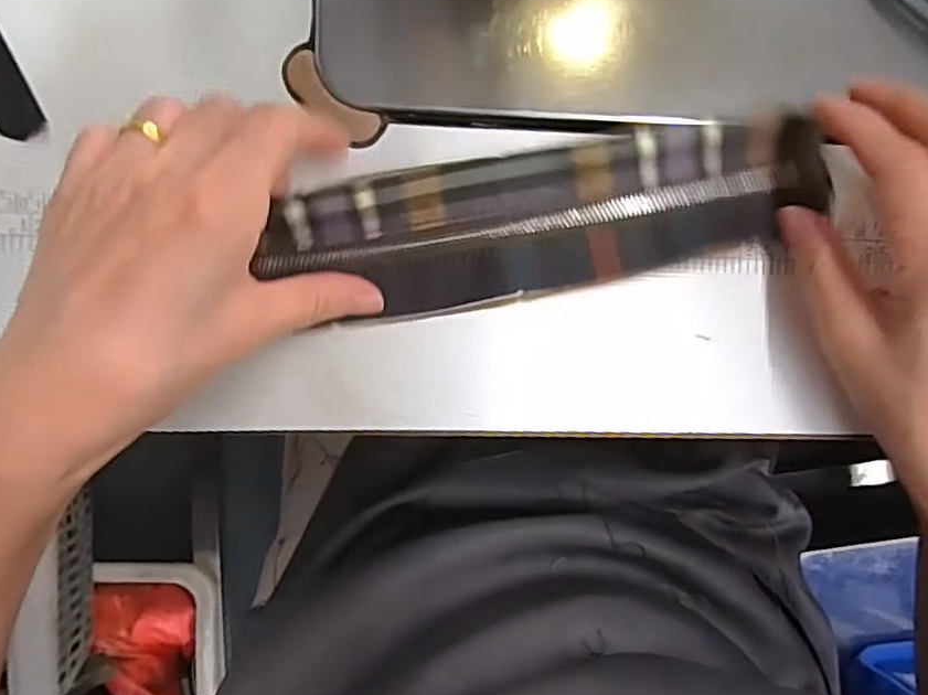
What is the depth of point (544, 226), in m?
0.26
